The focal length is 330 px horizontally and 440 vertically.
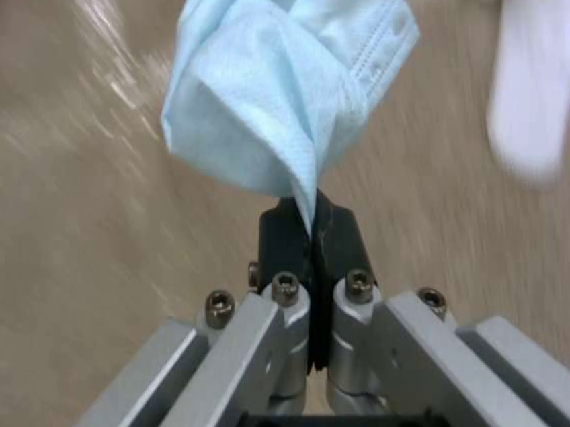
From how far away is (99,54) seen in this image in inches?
13.01

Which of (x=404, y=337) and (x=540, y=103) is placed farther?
(x=540, y=103)

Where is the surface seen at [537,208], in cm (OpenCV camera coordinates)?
(28.4, -0.4, 38.0)

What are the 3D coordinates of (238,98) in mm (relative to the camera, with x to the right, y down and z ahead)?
(-15, -28, 104)

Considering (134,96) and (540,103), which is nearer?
(134,96)

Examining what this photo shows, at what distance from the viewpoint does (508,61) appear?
0.412m

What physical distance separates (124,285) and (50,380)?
0.080 meters

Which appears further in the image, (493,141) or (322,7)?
(493,141)

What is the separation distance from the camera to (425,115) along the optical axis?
0.382m

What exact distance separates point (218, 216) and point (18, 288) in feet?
0.590

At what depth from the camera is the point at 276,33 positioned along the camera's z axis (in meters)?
0.108

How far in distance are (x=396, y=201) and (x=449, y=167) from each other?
7.4cm

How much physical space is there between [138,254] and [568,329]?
439 millimetres

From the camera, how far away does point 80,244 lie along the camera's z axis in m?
0.293

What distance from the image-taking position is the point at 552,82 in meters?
0.412

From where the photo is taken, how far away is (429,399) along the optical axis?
0.071m

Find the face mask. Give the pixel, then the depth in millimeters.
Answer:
(284, 88), 110 millimeters

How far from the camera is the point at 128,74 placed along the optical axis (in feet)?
1.088
